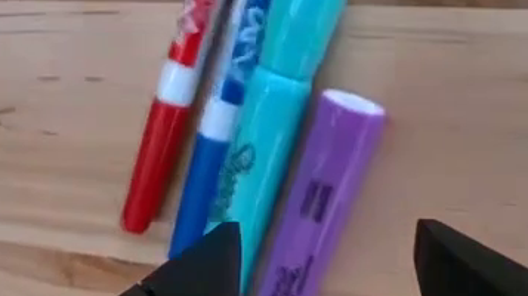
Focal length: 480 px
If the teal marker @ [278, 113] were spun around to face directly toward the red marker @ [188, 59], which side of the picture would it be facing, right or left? left
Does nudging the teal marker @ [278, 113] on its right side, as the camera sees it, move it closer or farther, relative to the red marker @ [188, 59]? closer
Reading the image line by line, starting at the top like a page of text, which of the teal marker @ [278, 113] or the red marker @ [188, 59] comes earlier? the red marker
